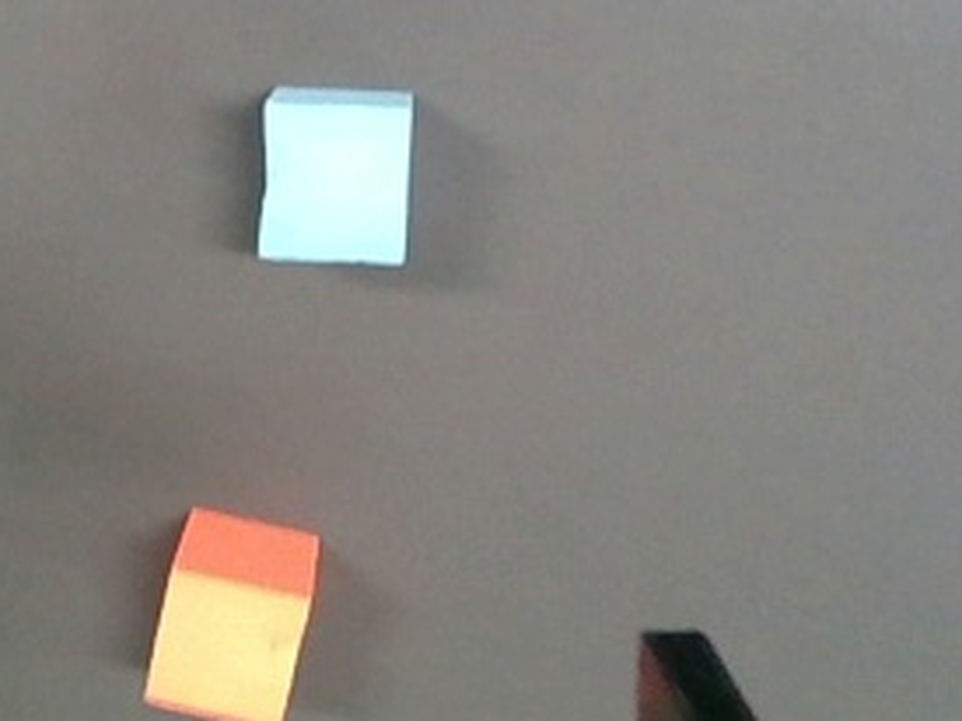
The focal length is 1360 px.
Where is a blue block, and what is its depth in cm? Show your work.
Position in the image: (337, 145)
Edges: (333, 260), (338, 92)
Size in the image = sqrt((338 - 333)^2 + (260 - 92)^2) = 168 px
Physical size: about 6.6 cm
Depth = focal length * physical size / size in the image = 1360 * 6.6 / 168 = 53.4 cm
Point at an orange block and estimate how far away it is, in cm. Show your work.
Position in the image: (243, 579)
Edges: (210, 719), (256, 521)
Size in the image = sqrt((256 - 210)^2 + (719 - 521)^2) = 203 px
Physical size: about 8.7 cm
Depth = focal length * physical size / size in the image = 1360 * 8.7 / 203 = 58.3 cm
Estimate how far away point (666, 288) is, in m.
0.594
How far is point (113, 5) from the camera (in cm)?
58.5
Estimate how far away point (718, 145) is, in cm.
58.1
